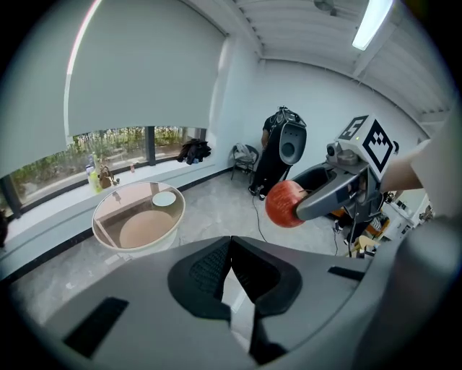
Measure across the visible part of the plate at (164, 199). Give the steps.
Physical size ~ 17.2 cm
Opposite edges: (152, 201), (176, 195)
Apparent size = sqrt((176 - 152)**2 + (201 - 195)**2) = 25 px
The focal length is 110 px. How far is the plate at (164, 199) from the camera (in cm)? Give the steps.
Depth = focal length * physical size / apparent size = 110 * 17.2 / 25 = 75.7 cm
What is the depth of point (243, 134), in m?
2.648
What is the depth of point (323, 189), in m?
0.107
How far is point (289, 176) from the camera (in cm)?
247.9
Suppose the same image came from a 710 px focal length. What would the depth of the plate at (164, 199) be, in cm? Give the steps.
Depth = focal length * physical size / apparent size = 710 * 17.2 / 25 = 488.5 cm
